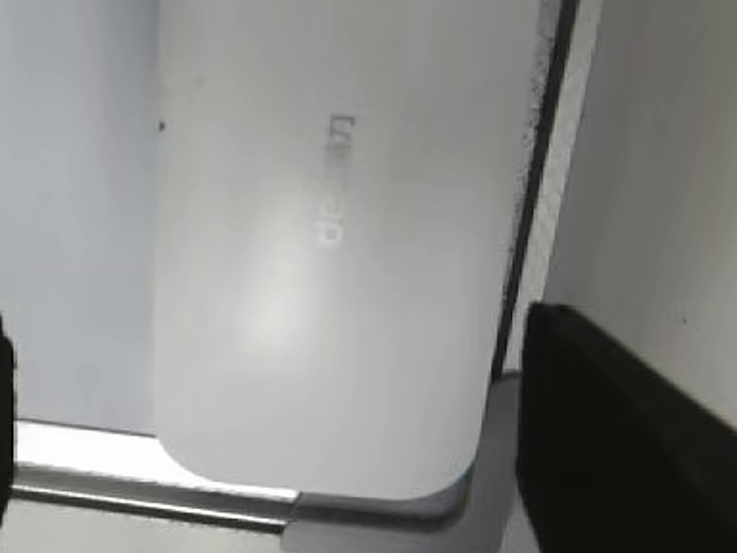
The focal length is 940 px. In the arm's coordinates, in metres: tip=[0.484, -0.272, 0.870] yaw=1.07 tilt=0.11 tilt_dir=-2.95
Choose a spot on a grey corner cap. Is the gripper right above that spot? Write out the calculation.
Grey corner cap: pixel (450, 527)
Where the gripper would land: (277, 219)
Gap right in the picture: about 0.037 m
Gap up in the picture: about -0.076 m
Picture right, in the arm's axes = (cos(yaw), sin(yaw)) = (cos(1.07), sin(1.07)) = (0.480, 0.877)
Picture up, in the arm's axes = (-sin(yaw), cos(yaw)) = (-0.877, 0.480)
Move = gap right * picture right + gap up * picture up = 0.037 * (0.480, 0.877) + (-0.076) * (-0.877, 0.480) = (0.084, -0.004) m
Target = tip + move = (0.484, -0.272) + (0.084, -0.004) = (0.568, -0.276) m
Length of the move = sqrt(0.084^2 + (-0.004)^2) = 0.084 m
Lined up (within 0.02 m)? 0.084 >= 0.02, so no
